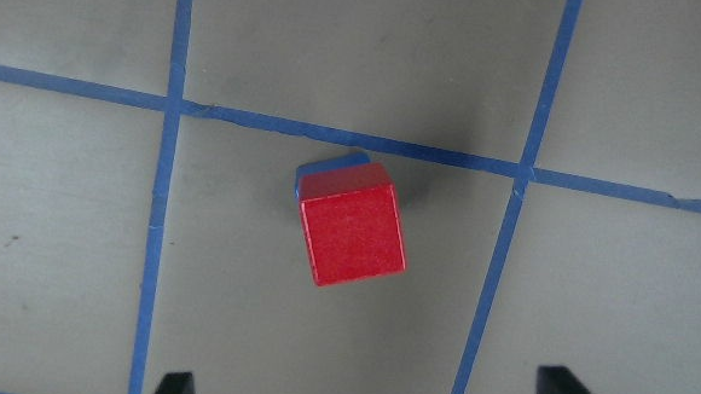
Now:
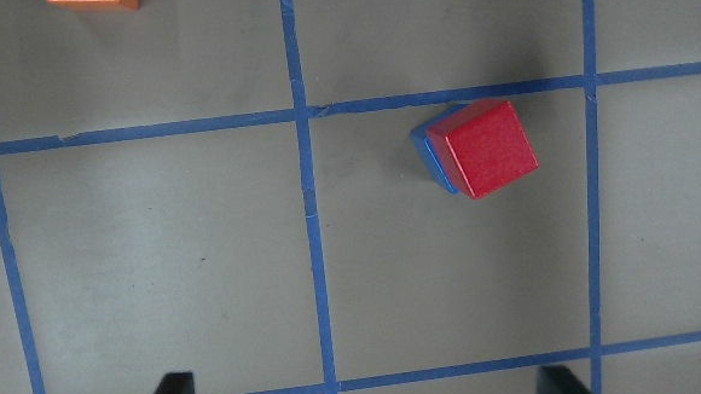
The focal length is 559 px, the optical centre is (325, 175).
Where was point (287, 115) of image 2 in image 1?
[156, 102]
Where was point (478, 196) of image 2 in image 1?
[322, 283]
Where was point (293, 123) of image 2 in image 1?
[161, 114]
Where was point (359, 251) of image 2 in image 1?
[201, 282]
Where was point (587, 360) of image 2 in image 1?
out of view
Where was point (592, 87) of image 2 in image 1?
[524, 181]
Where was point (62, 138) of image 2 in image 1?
out of view
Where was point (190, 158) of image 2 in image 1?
[25, 117]
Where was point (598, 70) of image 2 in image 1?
[537, 164]
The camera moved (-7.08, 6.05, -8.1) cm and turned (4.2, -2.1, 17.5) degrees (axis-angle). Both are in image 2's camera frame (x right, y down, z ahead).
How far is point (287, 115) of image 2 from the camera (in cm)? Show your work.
Same point in image 1: (156, 102)
Lens distortion: small
With the camera's turn undone = (156, 102) rotated by (-4.2, 2.1, -17.5) degrees = (171, 193)
Parallax in x = 171 - 287 = -116 px
Pixels from centre = 171 - 325 = -154 px
Depth = (focal length * move right - pixels from centre * move ahead) / parallax = (559 * (-7.08) - (-154) * (-8.1)) / (-116) = (-3957.72 - 1247.4) / (-116) = -5205.12 / (-116) = 44.9 cm
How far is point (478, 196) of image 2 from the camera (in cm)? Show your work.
Same point in image 1: (322, 283)
Lens distortion: small
With the camera's turn undone = (322, 283) rotated by (-4.2, 2.1, -17.5) degrees = (382, 318)
Parallax in y = 318 - 196 = 122 px
Pixels from centre = 318 - 175 = 143 px
Depth = (focal length * move down - pixels from centre * move ahead) / parallax = (559 * 6.05 - 143 * (-8.1)) / 122 = (3381.95 - (-1158.3)) / 122 = 4540.25 / 122 = 37.2 cm
